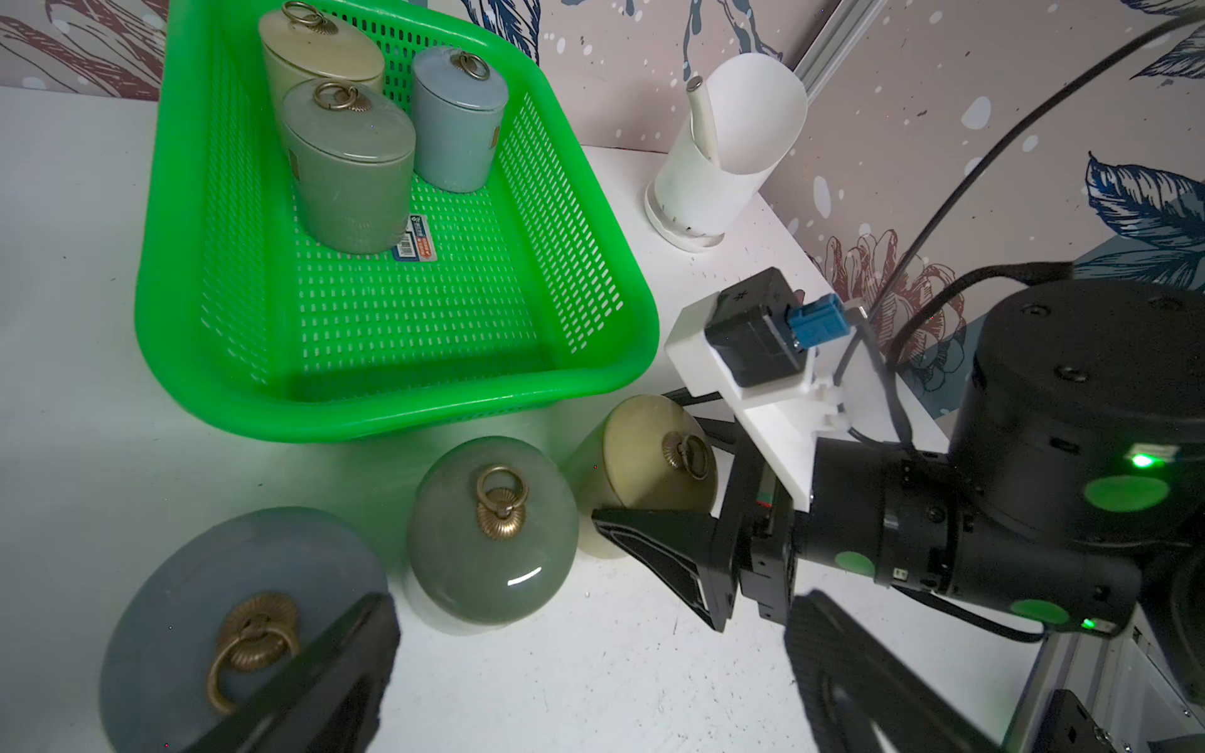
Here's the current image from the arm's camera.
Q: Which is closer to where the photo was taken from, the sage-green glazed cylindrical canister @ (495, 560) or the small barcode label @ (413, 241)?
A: the sage-green glazed cylindrical canister
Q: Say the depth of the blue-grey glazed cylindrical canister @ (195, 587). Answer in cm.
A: ~14.1 cm
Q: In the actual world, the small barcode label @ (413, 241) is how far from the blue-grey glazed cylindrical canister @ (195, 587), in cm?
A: ~28.0 cm
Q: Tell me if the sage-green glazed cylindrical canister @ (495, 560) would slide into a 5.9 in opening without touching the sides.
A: yes
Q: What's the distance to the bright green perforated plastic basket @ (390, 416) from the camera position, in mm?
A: ~188 mm
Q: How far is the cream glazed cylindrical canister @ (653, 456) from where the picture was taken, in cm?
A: ~24.0 cm
